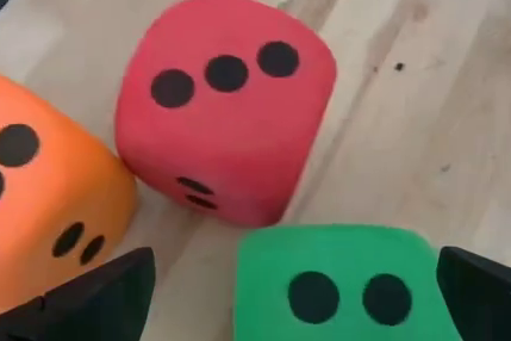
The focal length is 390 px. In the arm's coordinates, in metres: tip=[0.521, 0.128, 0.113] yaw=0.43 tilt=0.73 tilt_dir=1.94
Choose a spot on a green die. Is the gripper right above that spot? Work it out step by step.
Green die: pixel (344, 315)
Spot straight below the gripper: (289, 272)
Error right in the picture ≈ 0.016 m
Error up in the picture ≈ -0.013 m
Picture right, in the arm's axes = (cos(yaw), sin(yaw)) = (cos(0.43), sin(0.43)) = (0.909, 0.417)
Picture up, in the arm's axes = (-sin(yaw), cos(yaw)) = (-0.417, 0.909)
Move = error right × picture right + error up × picture up = 0.016 × (0.909, 0.417) + (-0.013) × (-0.417, 0.909) = (0.020, -0.005) m
New position = tip + move = (0.521, 0.128) + (0.020, -0.005) = (0.541, 0.123) m
Length of the move = √(0.020² + (-0.005)²) = 0.021 m
Lined up (within 0.02 m)? 0.021 ≥ 0.02, so no
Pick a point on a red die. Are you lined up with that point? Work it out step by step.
Red die: pixel (220, 106)
Spot straight below the gripper: (289, 272)
Error right in the picture ≈ -0.022 m
Error up in the picture ≈ 0.054 m
Picture right, in the arm's axes = (cos(yaw), sin(yaw)) = (cos(0.43), sin(0.43)) = (0.909, 0.417)
Picture up, in the arm's axes = (-sin(yaw), cos(yaw)) = (-0.417, 0.909)
Move = error right × picture right + error up × picture up = -0.022 × (0.909, 0.417) + 0.054 × (-0.417, 0.909) = (-0.043, 0.040) m
New position = tip + move = (0.521, 0.128) + (-0.043, 0.040) = (0.478, 0.168) m
Length of the move = √((-0.043)² + 0.040²) = 0.059 m
Lined up (within 0.02 m)? 0.059 ≥ 0.02, so no
